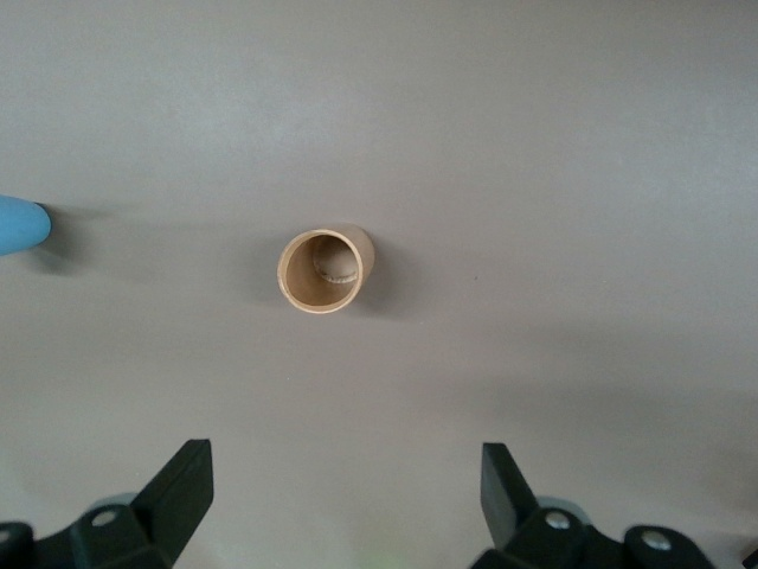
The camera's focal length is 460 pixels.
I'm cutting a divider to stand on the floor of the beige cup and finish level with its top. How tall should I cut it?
About 115 mm.
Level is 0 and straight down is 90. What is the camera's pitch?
About 78 deg.
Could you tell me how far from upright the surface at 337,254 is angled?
About 87 deg.
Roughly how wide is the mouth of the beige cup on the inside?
About 74 mm.
